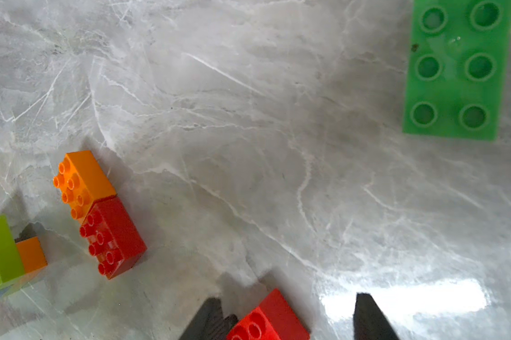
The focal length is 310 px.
1. Fingertips to the red block @ x=110, y=230: how far in cm? Digits only.
18.7
